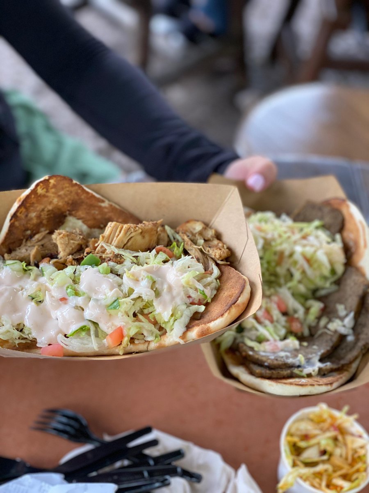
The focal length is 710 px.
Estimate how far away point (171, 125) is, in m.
0.669
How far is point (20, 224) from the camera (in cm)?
48.7
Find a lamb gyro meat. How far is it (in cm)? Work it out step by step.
Pixel: (321, 215)
Edges: (296, 211), (343, 222)
Span in pixels = √((343 − 296)² + (222 − 211)²) = 48 px
True span ≈ 4.2 cm
Distance = focal length × true span ÷ span in pixels = 710 × 4.2 ÷ 48 = 62.1 cm
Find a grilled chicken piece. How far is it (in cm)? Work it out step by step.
Pixel: (130, 236)
Edges: (99, 240), (167, 237)
Span in pixels = √((167 − 99)² + (240 − 237)²) = 68 px
True span ≈ 4.6 cm
Distance = focal length × true span ÷ span in pixels = 710 × 4.6 ÷ 68 = 48.0 cm
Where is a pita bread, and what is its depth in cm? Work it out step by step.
Pixel: (207, 318)
Edges: (66, 355), (249, 290)
Span in pixels = √((249 − 66)² + (355 − 290)²) = 194 px
True span ≈ 12.4 cm
Distance = focal length × true span ÷ span in pixels = 710 × 12.4 ÷ 194 = 45.4 cm
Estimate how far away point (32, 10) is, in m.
0.642
